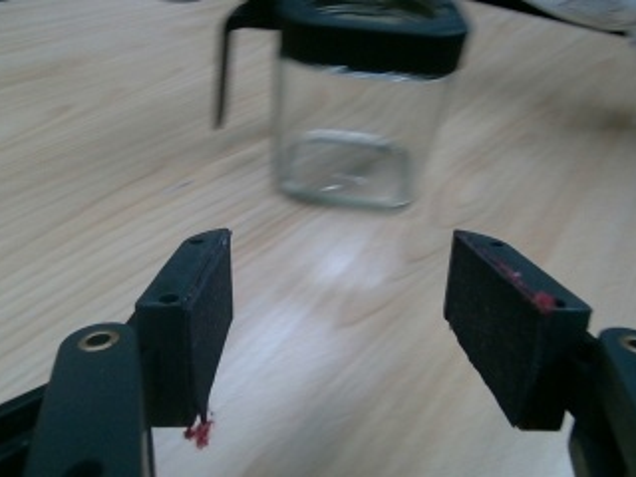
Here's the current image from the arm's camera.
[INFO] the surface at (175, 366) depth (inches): 3
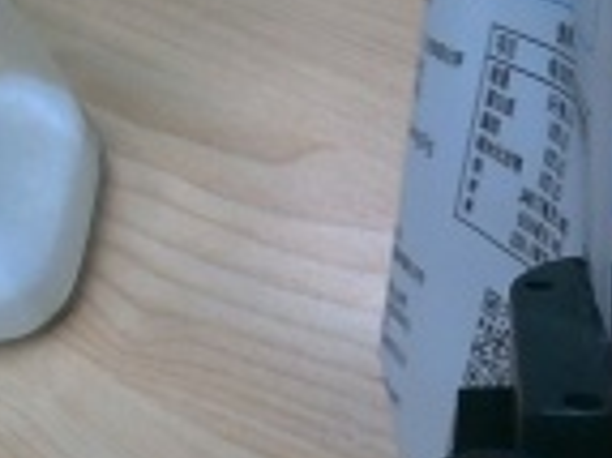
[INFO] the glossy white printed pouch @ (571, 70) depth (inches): 4
